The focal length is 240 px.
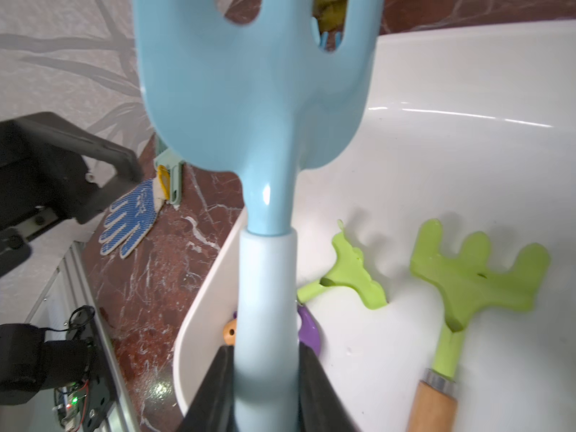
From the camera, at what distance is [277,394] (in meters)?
0.070

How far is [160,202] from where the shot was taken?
420 millimetres

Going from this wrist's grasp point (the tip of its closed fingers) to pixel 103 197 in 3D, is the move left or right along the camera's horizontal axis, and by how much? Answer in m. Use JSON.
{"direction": "left", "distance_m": 0.102}

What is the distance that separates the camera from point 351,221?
0.843 ft

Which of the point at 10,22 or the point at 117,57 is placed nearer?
the point at 10,22

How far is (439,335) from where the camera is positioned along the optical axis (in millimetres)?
196

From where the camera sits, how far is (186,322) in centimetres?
22.1

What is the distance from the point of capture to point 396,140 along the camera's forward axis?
0.864 feet

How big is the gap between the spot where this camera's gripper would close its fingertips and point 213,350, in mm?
180

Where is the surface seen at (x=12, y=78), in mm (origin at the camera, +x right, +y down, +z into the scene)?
(-509, -237, 398)

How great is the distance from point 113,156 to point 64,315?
0.564m

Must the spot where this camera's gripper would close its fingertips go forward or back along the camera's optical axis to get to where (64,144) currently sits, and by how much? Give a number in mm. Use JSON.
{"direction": "forward", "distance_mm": 27}

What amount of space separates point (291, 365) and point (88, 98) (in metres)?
0.656

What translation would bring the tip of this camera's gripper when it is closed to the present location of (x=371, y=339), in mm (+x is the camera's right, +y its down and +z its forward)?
(79, 47, 120)

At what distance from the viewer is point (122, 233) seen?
1.482ft

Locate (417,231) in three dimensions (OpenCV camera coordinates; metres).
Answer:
(0.112, 0.013, 0.227)

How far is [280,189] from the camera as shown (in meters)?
0.063

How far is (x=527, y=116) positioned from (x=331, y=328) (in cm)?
22.5

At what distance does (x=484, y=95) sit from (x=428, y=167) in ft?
0.206

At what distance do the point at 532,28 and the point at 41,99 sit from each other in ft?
2.303

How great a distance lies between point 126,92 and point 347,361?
650mm

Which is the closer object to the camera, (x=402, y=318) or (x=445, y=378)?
(x=445, y=378)

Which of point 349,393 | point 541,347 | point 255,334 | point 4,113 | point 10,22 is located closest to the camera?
point 255,334

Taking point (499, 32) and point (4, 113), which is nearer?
point (499, 32)

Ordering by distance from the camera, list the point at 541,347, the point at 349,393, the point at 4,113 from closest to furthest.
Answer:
1. the point at 541,347
2. the point at 349,393
3. the point at 4,113

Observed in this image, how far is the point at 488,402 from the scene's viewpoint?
0.173 meters

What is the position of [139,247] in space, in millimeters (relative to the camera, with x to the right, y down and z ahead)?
(-273, 53, 417)
